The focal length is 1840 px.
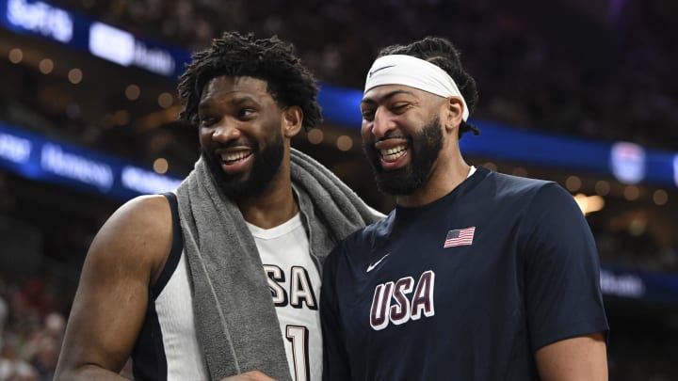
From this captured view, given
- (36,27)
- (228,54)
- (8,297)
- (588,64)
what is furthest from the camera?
(588,64)

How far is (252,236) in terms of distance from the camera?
20.4 feet

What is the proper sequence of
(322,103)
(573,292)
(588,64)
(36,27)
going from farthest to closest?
(588,64), (322,103), (36,27), (573,292)

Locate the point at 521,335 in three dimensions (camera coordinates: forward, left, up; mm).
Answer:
(5266, -522, -416)

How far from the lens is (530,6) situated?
53812 mm

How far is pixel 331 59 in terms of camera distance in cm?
3741

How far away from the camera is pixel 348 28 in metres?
39.7

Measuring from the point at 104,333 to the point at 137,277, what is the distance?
0.21m

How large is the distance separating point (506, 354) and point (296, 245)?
1.41 metres

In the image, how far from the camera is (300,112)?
6645mm

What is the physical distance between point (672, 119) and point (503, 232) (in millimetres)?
42075

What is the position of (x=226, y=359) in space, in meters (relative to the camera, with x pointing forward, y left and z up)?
(5.53, 0.34, -0.51)

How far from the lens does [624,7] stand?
185 feet

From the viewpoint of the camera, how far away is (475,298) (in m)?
5.41

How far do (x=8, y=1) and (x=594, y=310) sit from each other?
75.7 ft

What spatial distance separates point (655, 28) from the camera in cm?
5809

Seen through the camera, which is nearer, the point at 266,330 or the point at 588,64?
the point at 266,330

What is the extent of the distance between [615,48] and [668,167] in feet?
38.3

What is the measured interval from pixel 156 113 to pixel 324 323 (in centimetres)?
3317

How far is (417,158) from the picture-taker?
5.95 metres

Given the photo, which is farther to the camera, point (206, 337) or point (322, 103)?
point (322, 103)

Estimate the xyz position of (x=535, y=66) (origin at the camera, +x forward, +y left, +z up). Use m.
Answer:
(46.09, -4.93, 3.12)

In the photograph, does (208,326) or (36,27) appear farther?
(36,27)
